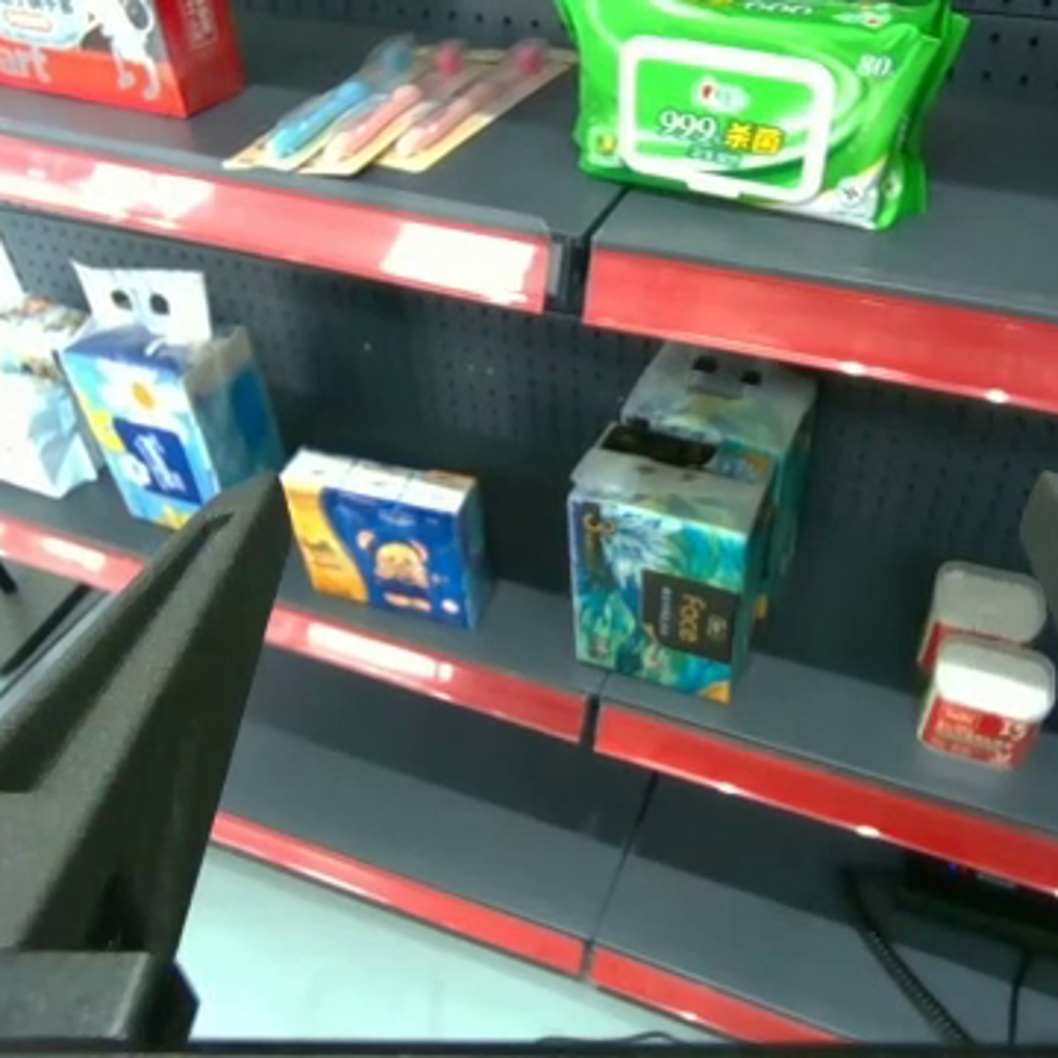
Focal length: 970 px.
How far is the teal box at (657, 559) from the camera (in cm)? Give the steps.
True size ≈ 13.3 cm
Edges: (570, 545), (753, 575)
Size in pixels = √((753 − 570)² + (575 − 545)²) = 185 px
Depth = focal length × true size ÷ size in pixels = 970 × 13.3 ÷ 185 = 69.7 cm
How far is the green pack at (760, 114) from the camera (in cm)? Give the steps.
True size ≈ 18.2 cm
Edges: (580, 114), (924, 114)
Size in pixels = 924 − 580 = 344 px
Depth = focal length × true size ÷ size in pixels = 970 × 18.2 ÷ 344 = 51.3 cm
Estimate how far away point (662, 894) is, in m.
1.026
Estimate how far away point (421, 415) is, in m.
1.024
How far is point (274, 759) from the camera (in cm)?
113.9
